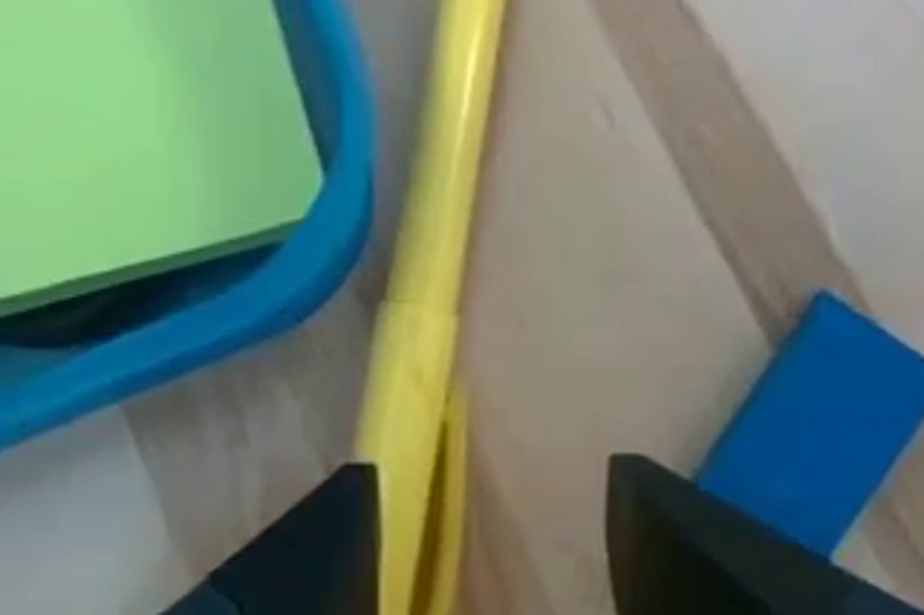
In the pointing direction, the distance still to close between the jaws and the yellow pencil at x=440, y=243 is 3.2 centimeters.
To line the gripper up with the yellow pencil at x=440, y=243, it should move 0.5 centimeters to the left and 2.3 centimeters up.
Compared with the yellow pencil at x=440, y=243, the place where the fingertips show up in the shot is lower.
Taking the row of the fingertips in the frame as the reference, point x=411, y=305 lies above it.
